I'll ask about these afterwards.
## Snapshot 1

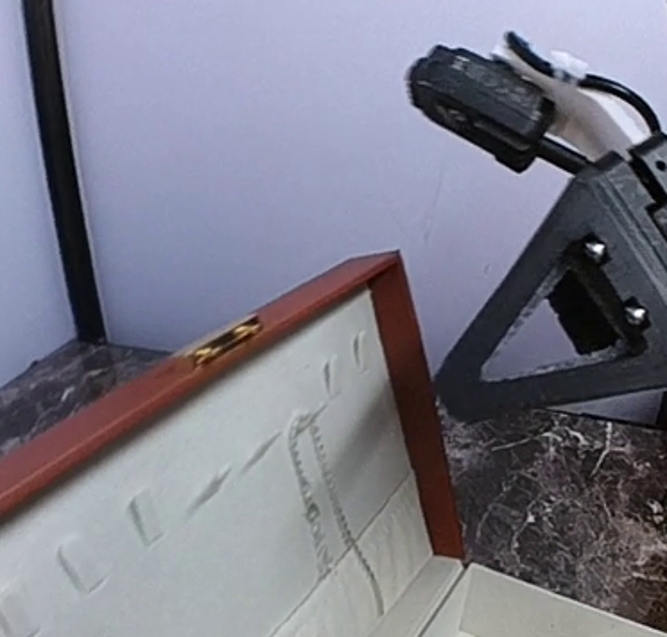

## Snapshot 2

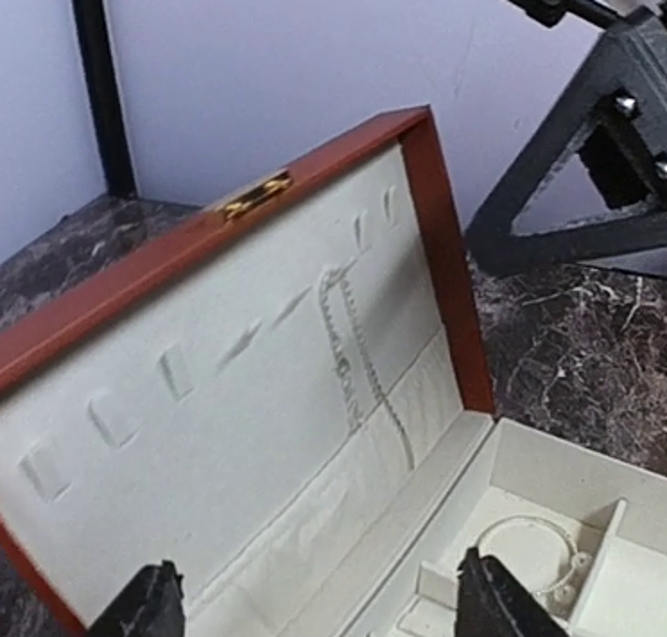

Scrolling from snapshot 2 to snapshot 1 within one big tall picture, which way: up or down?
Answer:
Up.
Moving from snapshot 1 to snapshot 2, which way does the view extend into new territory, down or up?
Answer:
Down.
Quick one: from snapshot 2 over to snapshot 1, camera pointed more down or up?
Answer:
Up.
